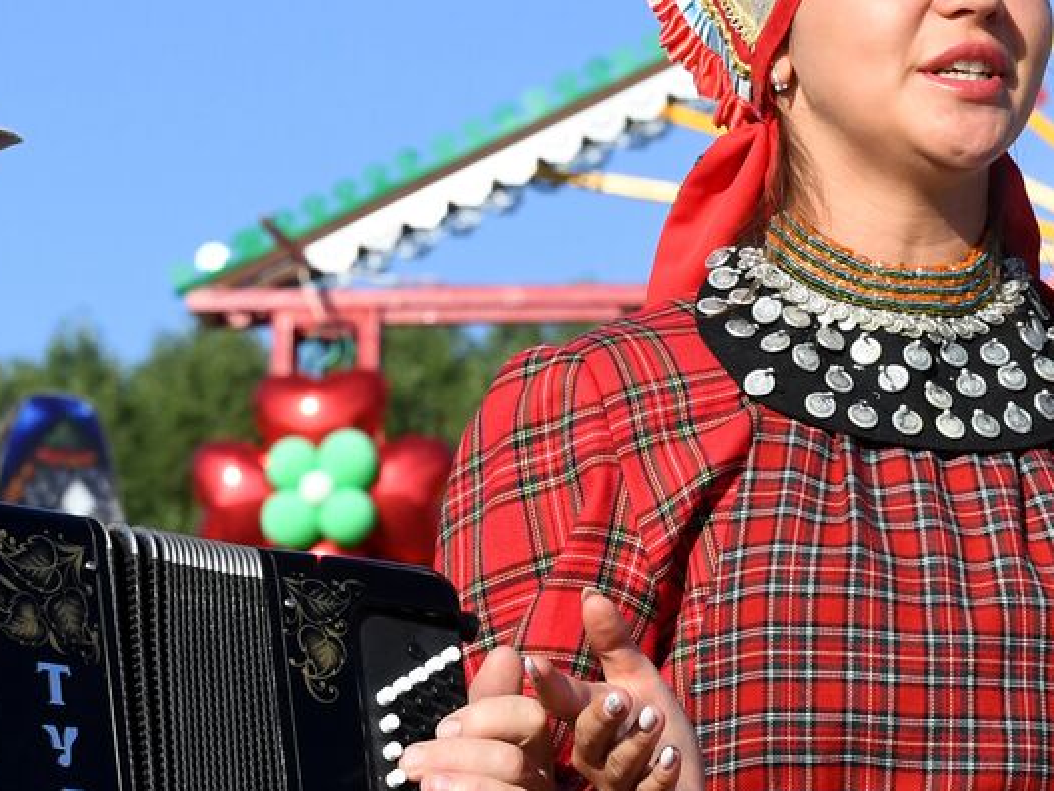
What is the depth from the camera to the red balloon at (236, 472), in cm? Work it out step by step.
Edges: (191, 483), (270, 483)
True size across the line of sight ≈ 30.5 cm
Size in pixels = 270 - 191 = 79 px
Focal length ≈ 3550 px
Distance from the camera = focal length × true size / size in pixels = 3550 × 30.5 / 79 = 1370.6 cm
